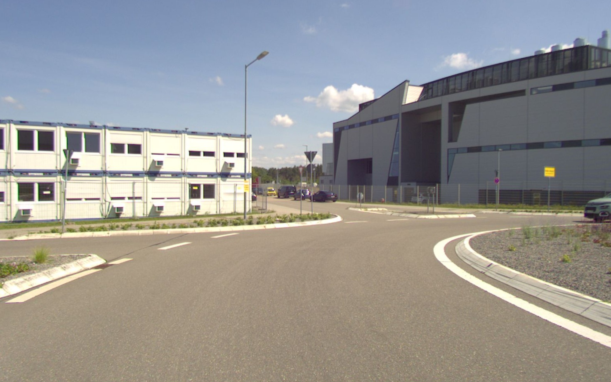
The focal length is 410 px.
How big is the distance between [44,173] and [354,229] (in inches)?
712

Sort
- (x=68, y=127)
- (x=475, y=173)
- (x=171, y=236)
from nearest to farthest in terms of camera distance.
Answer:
(x=171, y=236) → (x=68, y=127) → (x=475, y=173)

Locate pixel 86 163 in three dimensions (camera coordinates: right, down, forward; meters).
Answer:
(-13.02, -1.59, 23.30)

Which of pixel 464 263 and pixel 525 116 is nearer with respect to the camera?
pixel 464 263

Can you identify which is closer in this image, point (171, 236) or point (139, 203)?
point (171, 236)

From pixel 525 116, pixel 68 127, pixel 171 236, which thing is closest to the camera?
pixel 171 236

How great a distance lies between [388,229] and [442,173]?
144 ft

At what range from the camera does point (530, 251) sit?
8.57m

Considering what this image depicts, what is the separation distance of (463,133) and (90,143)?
44958 millimetres

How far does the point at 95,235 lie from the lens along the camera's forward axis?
13.5 metres

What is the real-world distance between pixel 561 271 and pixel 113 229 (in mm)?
14460

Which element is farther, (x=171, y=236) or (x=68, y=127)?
(x=68, y=127)

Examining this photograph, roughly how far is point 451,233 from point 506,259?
734cm

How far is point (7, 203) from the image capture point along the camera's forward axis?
21.1 m

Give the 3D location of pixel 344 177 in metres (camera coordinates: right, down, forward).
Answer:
(7.22, -2.61, 79.65)

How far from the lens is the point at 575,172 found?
154ft

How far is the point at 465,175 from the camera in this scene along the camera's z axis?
181 ft

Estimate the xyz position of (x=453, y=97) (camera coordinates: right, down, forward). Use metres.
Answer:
(19.42, -12.10, 56.75)

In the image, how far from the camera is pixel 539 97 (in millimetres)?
49027

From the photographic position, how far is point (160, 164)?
25206mm

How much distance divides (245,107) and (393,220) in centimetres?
989

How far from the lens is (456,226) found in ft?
60.0

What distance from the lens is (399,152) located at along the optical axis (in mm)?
65481
